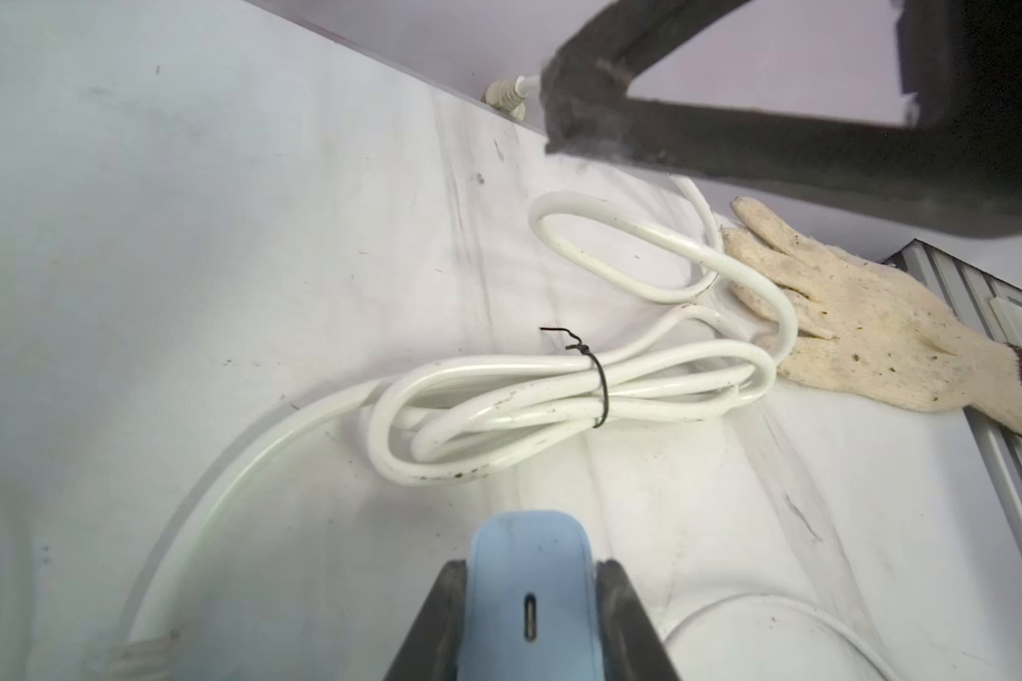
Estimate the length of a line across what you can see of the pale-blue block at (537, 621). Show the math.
True span ≈ 2.5 cm
Endpoints: (464, 621), (597, 621)
Span in pixels = 597 − 464 = 133 px
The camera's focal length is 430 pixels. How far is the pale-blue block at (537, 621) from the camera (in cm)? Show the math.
Distance = focal length × true span / span in pixels = 430 × 2.5 / 133 = 8.1 cm
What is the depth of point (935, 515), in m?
0.215
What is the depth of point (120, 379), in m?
0.139
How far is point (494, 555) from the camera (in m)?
0.089
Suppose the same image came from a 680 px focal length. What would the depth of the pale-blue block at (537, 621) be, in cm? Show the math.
Distance = focal length × true span / span in pixels = 680 × 2.5 / 133 = 12.8 cm
